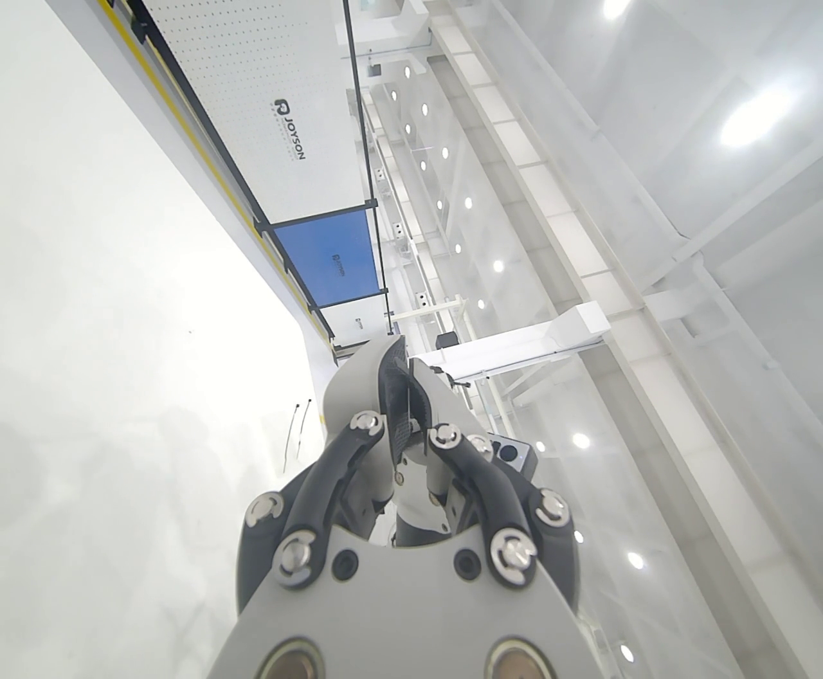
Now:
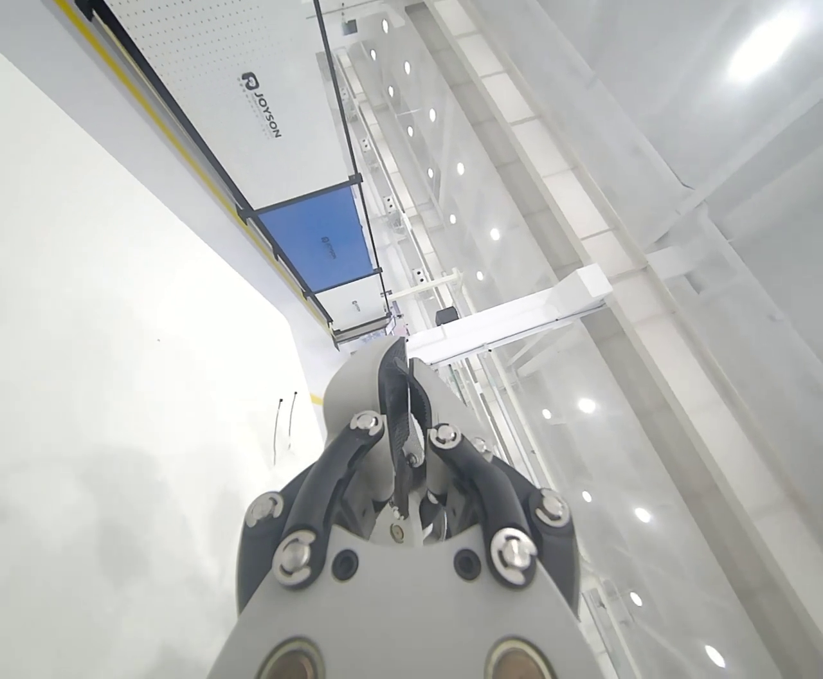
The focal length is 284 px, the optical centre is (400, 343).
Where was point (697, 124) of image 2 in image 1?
[692, 180]
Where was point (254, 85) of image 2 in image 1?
[285, 110]
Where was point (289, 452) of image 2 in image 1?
[297, 462]
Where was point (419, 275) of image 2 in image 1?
[422, 299]
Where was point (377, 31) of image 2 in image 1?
[400, 75]
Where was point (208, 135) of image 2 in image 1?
[235, 152]
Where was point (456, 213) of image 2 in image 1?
[462, 243]
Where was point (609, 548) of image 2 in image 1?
[600, 596]
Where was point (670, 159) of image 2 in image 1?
[667, 209]
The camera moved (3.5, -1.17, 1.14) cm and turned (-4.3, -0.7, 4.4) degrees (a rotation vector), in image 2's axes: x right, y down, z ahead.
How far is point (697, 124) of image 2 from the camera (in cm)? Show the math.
In image 1: (692, 180)
Lens distortion: small
Without the rotation = (692, 180) rotated by (4.3, 0.7, -4.4) degrees = (699, 124)
Shift in x = 699 - 697 = 2 px, too small to triangulate
Depth ≈ 216.0 cm
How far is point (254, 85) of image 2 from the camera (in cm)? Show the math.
In image 1: (285, 110)
Lens distortion: small
Without the rotation = (285, 110) rotated by (4.3, 0.7, -4.4) degrees = (262, 84)
Shift in x = 262 - 254 = 8 px, too small to triangulate
Depth ≈ 138.4 cm
